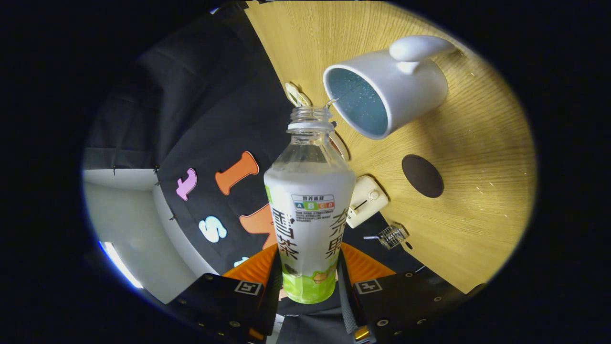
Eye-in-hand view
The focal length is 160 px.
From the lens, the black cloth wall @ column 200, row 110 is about 81.3 cm away.
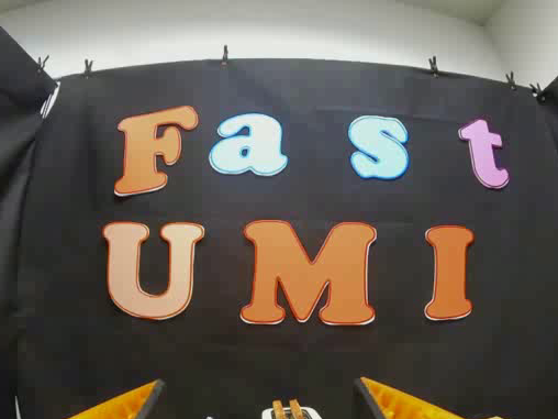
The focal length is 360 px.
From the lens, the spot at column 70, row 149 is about 102.3 cm away.
